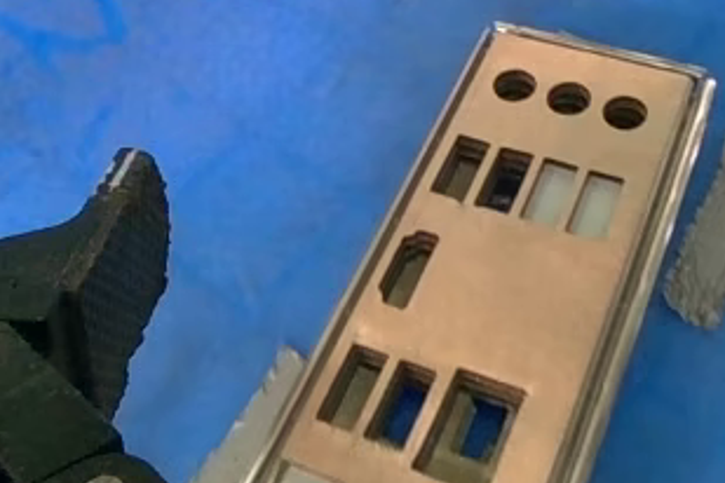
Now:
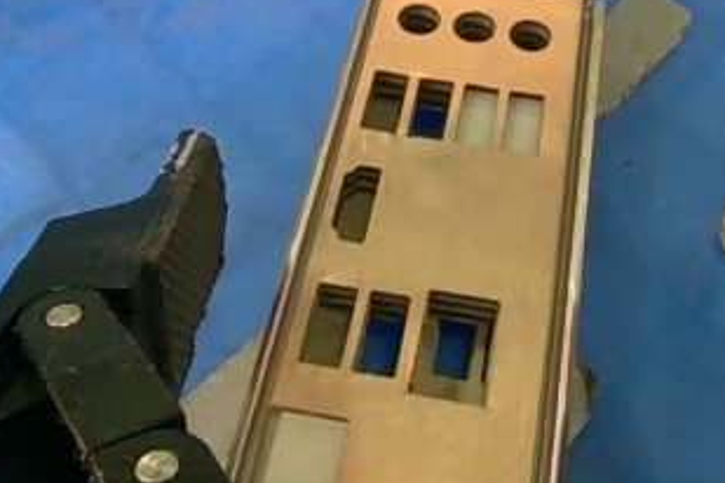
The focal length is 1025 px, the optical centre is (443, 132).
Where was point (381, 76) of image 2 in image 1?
moved
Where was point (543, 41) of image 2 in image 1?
moved
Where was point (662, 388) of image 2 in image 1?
[619, 468]
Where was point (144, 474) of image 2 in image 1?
on the gripper
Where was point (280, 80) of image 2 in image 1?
[207, 197]
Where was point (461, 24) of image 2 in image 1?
moved
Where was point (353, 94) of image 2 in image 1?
moved
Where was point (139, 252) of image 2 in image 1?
on the gripper
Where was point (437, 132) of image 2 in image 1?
moved
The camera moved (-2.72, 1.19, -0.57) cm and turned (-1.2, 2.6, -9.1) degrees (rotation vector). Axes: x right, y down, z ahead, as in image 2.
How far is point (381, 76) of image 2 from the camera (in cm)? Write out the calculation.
In image 1: it moved, so can't triangulate
Estimated depth ≈ 20.2 cm
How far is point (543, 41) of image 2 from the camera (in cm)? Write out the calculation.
In image 1: it moved, so can't triangulate
Estimated depth ≈ 21.1 cm
